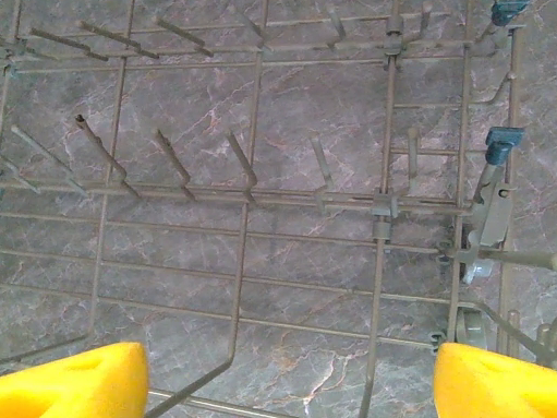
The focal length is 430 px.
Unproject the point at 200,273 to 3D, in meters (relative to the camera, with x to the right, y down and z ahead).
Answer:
(-0.058, 0.048, 0.320)

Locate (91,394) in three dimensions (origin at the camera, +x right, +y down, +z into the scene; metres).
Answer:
(-0.031, 0.030, 0.070)

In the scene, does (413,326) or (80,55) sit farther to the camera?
(80,55)

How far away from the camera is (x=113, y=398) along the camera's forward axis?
0.079 meters

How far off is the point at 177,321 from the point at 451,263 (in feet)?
0.660

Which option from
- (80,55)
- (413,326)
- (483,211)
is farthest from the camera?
(80,55)

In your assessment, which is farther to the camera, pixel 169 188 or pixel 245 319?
pixel 169 188

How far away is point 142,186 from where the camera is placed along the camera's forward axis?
0.343m

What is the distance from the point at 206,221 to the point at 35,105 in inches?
7.90

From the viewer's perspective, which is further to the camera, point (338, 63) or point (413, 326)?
point (338, 63)

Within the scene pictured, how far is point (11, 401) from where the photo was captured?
0.236 feet

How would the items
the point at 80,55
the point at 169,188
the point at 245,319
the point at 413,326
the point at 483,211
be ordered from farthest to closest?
the point at 80,55
the point at 169,188
the point at 245,319
the point at 413,326
the point at 483,211

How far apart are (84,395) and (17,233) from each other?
36.2cm

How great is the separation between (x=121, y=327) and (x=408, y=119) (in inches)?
10.49

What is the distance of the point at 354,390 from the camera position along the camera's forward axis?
0.930ft

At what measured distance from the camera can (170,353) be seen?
32.2 centimetres

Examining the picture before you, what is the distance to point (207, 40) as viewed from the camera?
1.119 ft

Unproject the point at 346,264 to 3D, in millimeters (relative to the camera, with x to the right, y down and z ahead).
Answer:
(47, 38, 293)

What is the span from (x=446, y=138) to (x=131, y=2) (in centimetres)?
28.5

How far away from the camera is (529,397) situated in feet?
0.227

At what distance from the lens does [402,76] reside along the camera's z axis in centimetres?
29.5

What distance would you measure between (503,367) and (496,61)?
0.855 ft

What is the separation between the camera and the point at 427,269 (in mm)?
278
